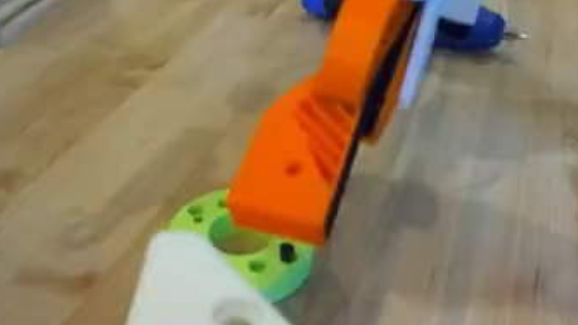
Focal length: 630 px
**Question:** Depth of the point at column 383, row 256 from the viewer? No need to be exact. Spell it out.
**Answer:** Thirty-nine centimetres.

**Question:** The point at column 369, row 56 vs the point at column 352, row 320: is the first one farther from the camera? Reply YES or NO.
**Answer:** NO.

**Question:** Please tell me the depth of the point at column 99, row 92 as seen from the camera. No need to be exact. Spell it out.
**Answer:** Fifty-three centimetres.

